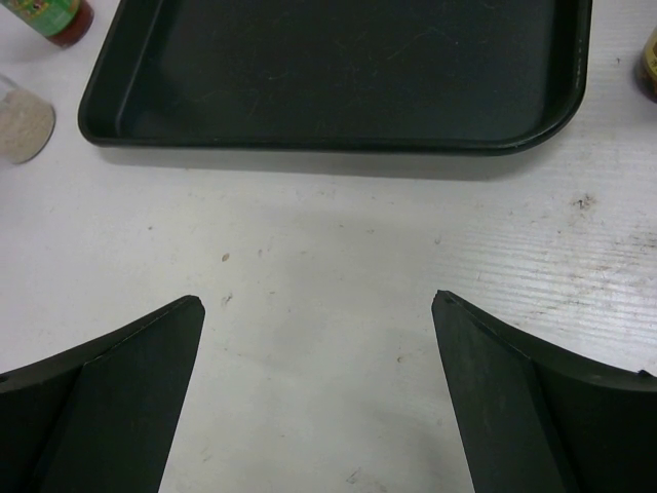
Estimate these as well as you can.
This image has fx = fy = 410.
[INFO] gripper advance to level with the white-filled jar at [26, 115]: 0.23 m.
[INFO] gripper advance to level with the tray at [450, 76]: 0.15 m.
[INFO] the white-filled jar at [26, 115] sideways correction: Left: 0.25 m.
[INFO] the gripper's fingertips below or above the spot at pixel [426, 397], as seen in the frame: Above.
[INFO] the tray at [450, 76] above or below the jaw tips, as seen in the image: Above.
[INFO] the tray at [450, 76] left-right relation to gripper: Right.
